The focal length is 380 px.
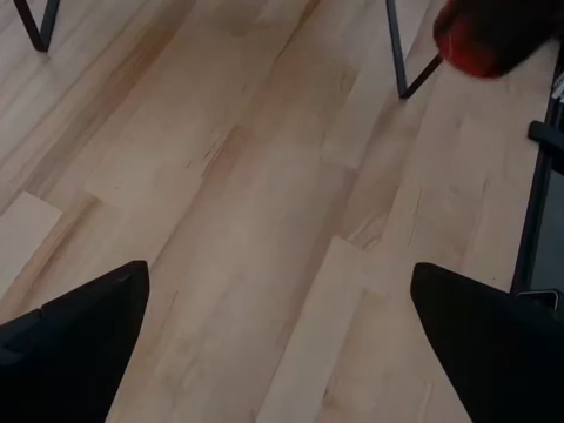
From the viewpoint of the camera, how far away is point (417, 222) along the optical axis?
415mm

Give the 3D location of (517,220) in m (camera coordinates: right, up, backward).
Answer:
(0.265, -0.010, -0.451)

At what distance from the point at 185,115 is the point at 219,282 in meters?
0.17

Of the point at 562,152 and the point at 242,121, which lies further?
the point at 562,152

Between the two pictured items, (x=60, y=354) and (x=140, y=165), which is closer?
(x=60, y=354)

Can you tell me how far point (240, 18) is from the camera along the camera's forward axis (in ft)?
1.47

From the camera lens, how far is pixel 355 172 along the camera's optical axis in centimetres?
41.6

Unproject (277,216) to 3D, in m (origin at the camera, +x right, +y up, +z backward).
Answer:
(-0.005, -0.005, -0.376)

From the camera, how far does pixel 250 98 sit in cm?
41.4

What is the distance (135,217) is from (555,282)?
17.46 inches

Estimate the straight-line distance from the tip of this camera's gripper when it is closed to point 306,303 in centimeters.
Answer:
25.4

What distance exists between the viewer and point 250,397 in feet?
1.03

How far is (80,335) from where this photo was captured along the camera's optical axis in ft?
0.22

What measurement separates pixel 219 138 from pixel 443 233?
0.26 meters

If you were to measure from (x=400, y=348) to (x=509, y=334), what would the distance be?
0.31 m

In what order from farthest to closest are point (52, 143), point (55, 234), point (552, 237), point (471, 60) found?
point (552, 237), point (52, 143), point (55, 234), point (471, 60)

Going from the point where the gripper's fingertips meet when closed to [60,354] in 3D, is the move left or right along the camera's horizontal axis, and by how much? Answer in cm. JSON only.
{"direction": "left", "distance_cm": 3.8}

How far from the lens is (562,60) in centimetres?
56.4

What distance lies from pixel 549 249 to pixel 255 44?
0.40 meters

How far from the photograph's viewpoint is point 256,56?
1.424ft

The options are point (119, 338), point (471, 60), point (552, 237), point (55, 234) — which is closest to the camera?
point (119, 338)

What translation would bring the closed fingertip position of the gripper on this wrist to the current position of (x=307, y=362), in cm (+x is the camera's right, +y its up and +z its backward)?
(2.1, -11.3, -22.7)

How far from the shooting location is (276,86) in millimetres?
428

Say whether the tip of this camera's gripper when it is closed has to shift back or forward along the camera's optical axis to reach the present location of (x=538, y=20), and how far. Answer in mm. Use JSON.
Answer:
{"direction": "forward", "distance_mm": 117}

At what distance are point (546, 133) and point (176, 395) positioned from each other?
0.52 m

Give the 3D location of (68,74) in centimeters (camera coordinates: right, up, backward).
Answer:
(-21.7, 13.9, -36.7)
